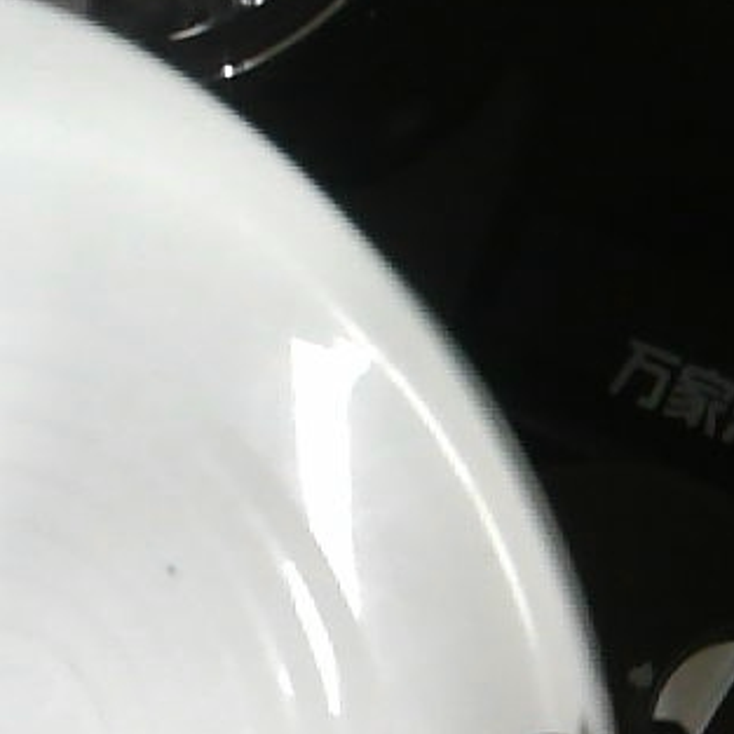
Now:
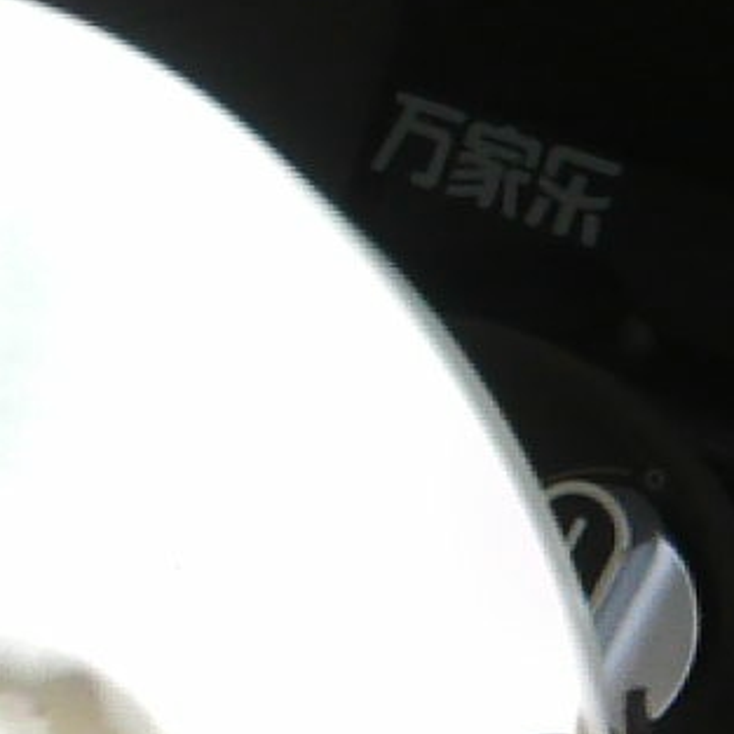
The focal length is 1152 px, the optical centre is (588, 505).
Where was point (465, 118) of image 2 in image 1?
[680, 361]
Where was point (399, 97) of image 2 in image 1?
[631, 342]
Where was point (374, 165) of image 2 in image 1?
[610, 388]
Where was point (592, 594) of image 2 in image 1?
out of view
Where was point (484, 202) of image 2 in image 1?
[691, 422]
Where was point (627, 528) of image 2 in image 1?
out of view
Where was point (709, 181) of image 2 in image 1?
out of view
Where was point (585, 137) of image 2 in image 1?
out of view
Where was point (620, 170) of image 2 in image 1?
out of view
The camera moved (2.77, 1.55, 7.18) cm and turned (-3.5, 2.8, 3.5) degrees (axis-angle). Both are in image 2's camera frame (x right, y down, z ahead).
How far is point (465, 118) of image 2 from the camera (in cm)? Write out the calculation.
Match in image 1: (680, 361)
Lens distortion: small
With the camera's turn undone = (680, 361) rotated by (3.5, -2.8, -3.5) degrees = (613, 286)
Parallax in y = 286 − 118 = 168 px
Pixels from centre = 286 − 505 = -219 px
Depth = (focal length × move down − pixels from centre × move ahead) / parallax = (1152 × 1.55 − (-219) × 7.18) / 168 = (1785.6 − (-1572.42)) / 168 = 3358.02 / 168 = 20.0 cm
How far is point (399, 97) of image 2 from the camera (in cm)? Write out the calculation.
Match in image 1: (631, 342)
Lens distortion: small
With the camera's turn undone = (631, 342) rotated by (3.5, -2.8, -3.5) degrees = (563, 269)
Parallax in y = 269 − 97 = 172 px
Pixels from centre = 269 − 505 = -236 px
Depth = (focal length × move down − pixels from centre × move ahead) / parallax = (1152 × 1.55 − (-236) × 7.18) / 172 = (1785.6 − (-1694.48)) / 172 = 3480.08 / 172 = 20.2 cm
